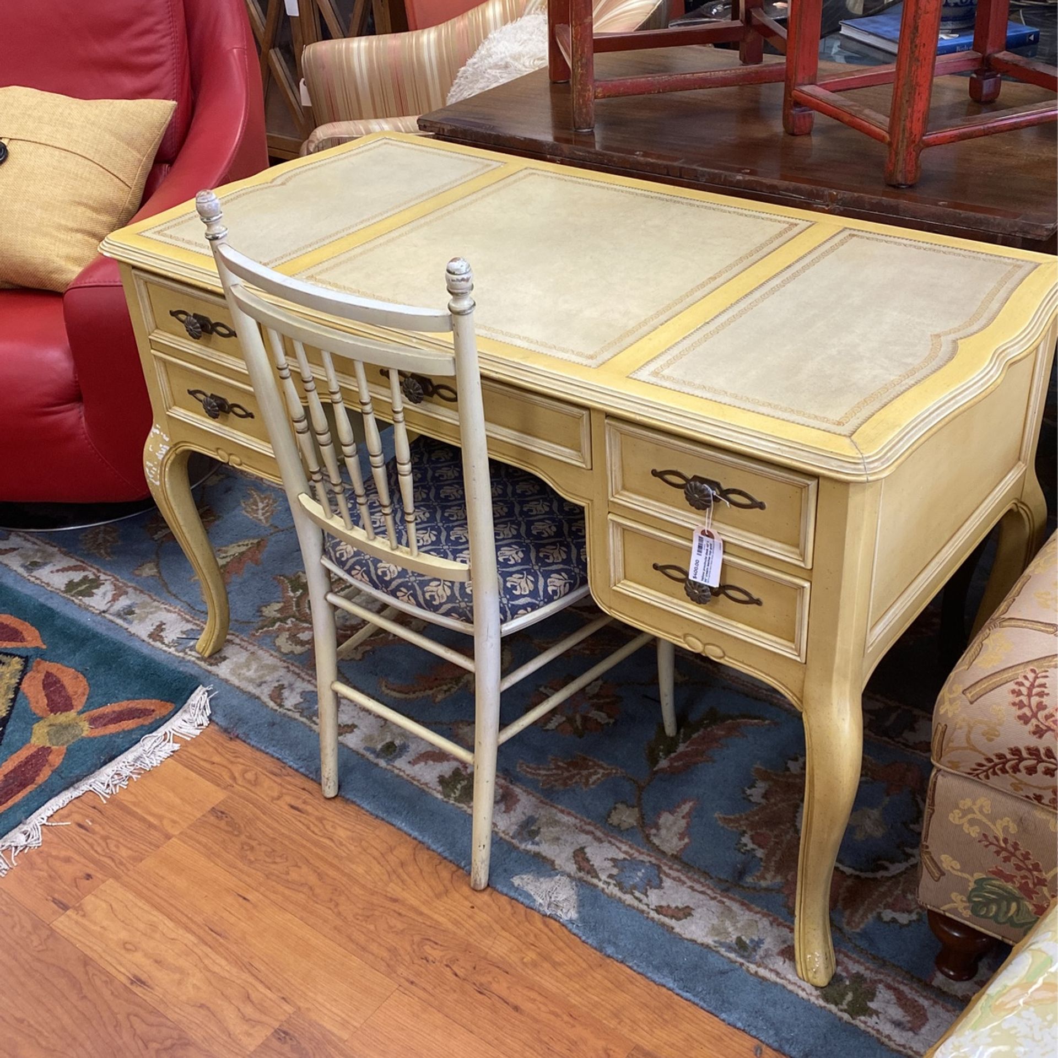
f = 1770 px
For my lab report, what is the width of the ottoman wooden foot located at [959, 946]?
(A) 0.07 m (B) 0.15 m (C) 0.03 m
A
How long is the chair seat cushion located at [446, 534] please?
(A) 0.21 m (B) 0.07 m (C) 0.13 m (D) 0.37 m
D
The cabriole desk leg located at [832, 709] — how wide is it in reality?
(A) 0.11 m (B) 0.15 m (C) 0.07 m
C
What distance separates the white fur throw located at [503, 56] from the camera?
(A) 3.64 m (B) 7.03 m
A
If you measured the cream spindle back chair located at [402, 509] with a tape, what would you get along its longest side?
(A) 1.04 m (B) 1.85 m
A
